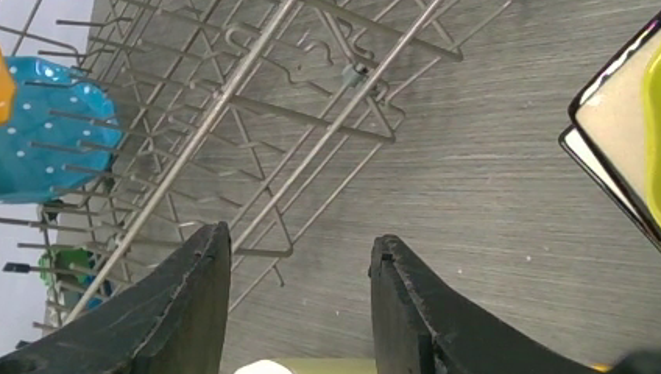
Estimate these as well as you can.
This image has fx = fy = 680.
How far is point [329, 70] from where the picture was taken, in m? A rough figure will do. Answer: 0.51
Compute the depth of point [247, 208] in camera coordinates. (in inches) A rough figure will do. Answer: 20
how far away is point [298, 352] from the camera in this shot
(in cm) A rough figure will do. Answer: 49
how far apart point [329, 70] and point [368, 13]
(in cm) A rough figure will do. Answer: 5
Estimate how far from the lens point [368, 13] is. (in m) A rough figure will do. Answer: 0.48
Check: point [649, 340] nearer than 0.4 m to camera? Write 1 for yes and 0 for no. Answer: 1
